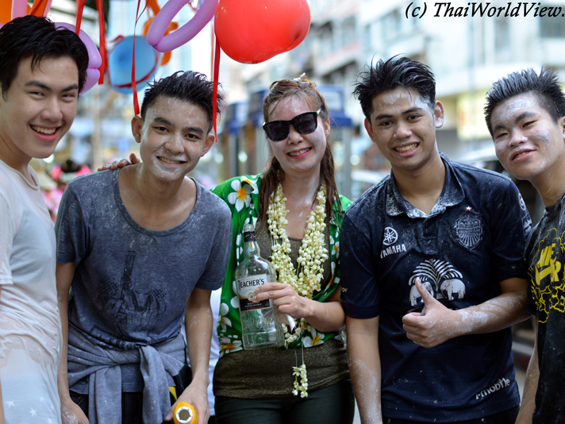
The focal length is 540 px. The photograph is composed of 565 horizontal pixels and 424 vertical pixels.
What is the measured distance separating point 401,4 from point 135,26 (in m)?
24.4

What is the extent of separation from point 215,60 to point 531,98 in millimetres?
1379

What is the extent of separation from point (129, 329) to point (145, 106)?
3.34 feet

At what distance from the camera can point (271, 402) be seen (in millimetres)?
2625

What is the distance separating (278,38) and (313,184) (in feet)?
2.70

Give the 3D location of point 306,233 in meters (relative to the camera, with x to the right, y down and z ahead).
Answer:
(0.12, 0.11, 2.77)

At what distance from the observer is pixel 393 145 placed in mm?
2456

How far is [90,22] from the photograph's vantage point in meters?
6.62

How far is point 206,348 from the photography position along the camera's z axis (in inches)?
103

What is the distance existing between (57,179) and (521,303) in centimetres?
582

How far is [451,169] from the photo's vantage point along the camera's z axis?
2.56 meters

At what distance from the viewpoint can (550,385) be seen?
2.00 m

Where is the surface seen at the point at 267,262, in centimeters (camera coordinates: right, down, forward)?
(-7, 25, 269)

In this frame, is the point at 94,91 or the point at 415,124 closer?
the point at 415,124

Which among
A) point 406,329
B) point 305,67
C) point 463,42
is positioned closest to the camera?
point 406,329

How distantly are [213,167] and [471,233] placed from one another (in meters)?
33.1

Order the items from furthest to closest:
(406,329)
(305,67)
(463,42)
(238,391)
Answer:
(305,67), (463,42), (238,391), (406,329)

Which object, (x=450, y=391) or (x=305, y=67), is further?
(x=305, y=67)

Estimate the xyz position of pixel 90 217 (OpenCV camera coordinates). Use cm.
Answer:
(-84, 2, 236)

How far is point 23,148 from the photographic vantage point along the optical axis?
1.82 meters

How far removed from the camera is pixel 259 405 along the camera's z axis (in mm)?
2612

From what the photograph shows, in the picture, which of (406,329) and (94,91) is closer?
(406,329)

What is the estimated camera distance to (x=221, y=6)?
238 centimetres
